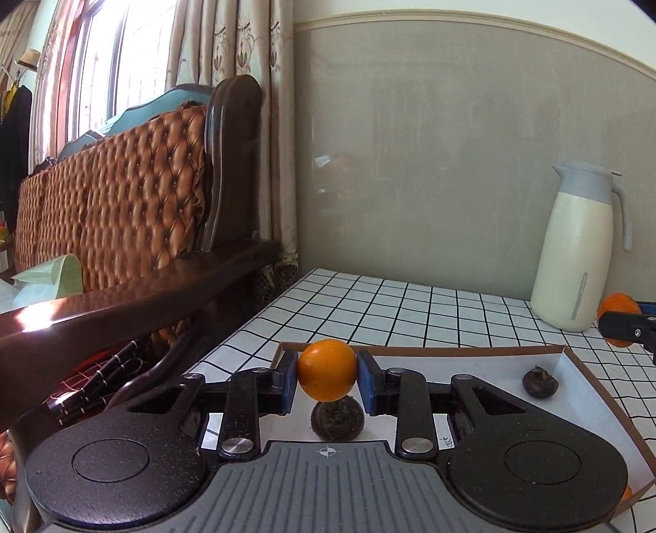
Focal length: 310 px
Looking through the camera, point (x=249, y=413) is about 7.6 cm away.
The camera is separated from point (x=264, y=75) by 51.7 cm.
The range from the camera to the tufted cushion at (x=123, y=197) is 55.7 cm.
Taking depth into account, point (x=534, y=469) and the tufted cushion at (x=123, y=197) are 75.2 cm apart.
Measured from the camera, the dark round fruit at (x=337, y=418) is 22.9 cm away.
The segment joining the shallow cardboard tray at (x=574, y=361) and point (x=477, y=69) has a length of 51.9 cm.
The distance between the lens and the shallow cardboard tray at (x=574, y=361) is 25.7 cm.
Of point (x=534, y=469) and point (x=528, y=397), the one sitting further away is point (x=528, y=397).
